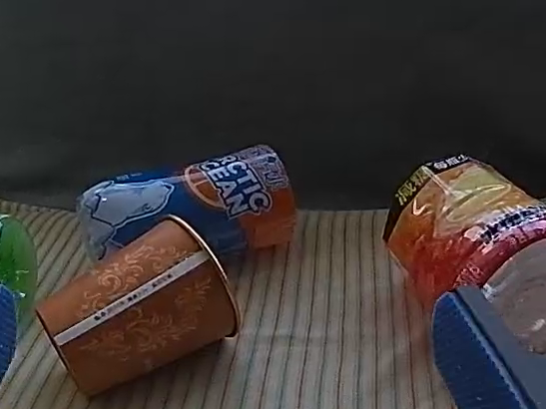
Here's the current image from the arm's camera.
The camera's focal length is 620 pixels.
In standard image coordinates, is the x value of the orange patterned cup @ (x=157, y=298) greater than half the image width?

no

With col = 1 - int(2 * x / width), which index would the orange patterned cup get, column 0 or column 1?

column 1

